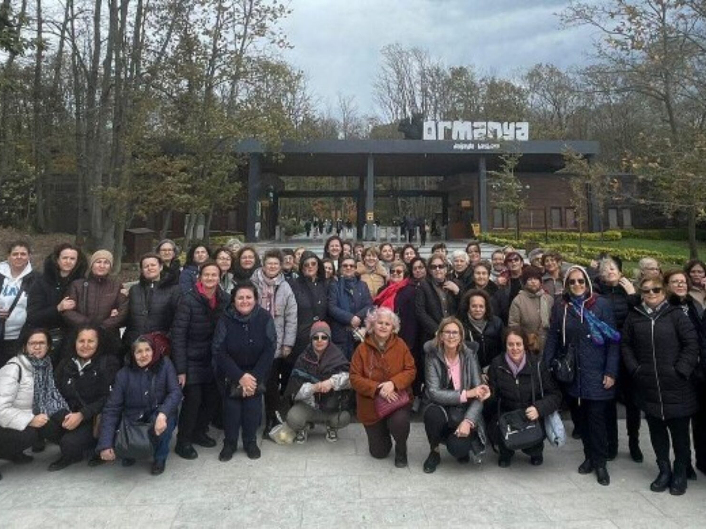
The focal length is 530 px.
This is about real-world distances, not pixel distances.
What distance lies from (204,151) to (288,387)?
53.7 ft

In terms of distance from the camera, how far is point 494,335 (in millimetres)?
4960

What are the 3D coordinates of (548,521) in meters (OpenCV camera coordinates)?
(1.32, 1.74, 3.53)

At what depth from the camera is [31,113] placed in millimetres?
20815

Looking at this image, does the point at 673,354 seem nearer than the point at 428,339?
Yes

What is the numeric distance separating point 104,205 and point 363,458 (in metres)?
15.2

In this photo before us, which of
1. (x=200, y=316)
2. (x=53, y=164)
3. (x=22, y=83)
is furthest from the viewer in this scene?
(x=53, y=164)

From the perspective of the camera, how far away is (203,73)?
19491 millimetres

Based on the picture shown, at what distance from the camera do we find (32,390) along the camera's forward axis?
4.54m

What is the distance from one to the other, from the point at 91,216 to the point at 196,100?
5.42 meters

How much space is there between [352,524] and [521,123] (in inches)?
1117

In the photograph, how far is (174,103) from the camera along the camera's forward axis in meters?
19.7

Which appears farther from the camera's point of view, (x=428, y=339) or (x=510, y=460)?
(x=428, y=339)

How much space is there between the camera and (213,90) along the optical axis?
66.3 ft

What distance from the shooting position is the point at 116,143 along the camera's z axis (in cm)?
1800

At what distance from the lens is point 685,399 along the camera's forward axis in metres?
3.86

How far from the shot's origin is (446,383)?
4.54m

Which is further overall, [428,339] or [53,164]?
[53,164]

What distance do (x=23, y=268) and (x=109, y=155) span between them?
56.1 ft

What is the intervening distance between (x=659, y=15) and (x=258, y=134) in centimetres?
1608

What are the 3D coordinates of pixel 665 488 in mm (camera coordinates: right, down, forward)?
(2379, 1707, 3929)

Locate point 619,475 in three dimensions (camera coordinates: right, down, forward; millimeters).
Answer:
(2181, 1722, 4239)

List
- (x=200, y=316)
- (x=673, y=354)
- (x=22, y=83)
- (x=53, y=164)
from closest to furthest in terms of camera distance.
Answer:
(x=673, y=354) → (x=200, y=316) → (x=22, y=83) → (x=53, y=164)
